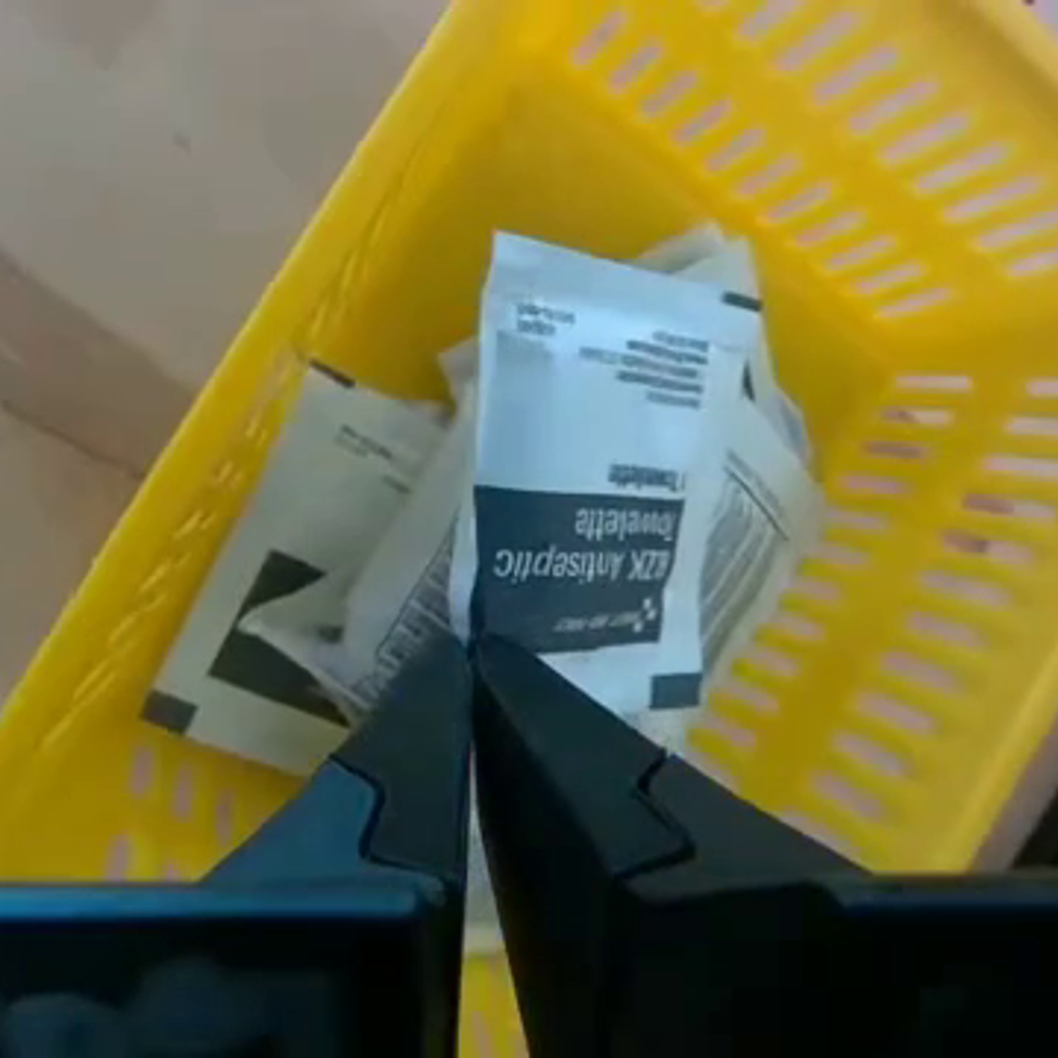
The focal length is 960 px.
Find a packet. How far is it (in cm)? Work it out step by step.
Location: (236, 695)
Edges: (233, 750), (366, 389)
Span in pixels = √((366 - 233)² + (750 - 389)²) = 385 px
True span ≈ 5.6 cm
Distance = focal length · true span / span in pixels = 960 · 5.6 / 385 = 14.0 cm
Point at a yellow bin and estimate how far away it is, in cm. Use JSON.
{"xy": [1027, 295], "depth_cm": 14.7}
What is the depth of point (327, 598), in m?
0.135
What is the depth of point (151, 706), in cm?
13.5
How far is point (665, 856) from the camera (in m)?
0.061
